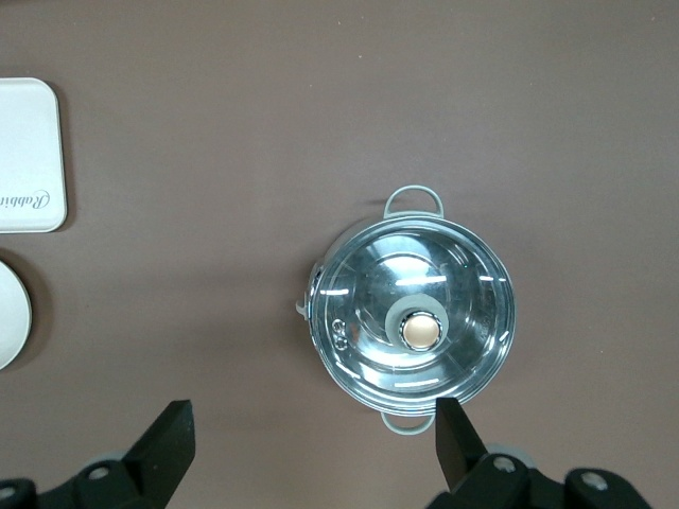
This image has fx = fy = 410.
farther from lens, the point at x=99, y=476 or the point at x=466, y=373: point at x=466, y=373
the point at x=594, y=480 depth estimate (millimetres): 94
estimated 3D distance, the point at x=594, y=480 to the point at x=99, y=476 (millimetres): 119
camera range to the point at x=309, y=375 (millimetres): 625
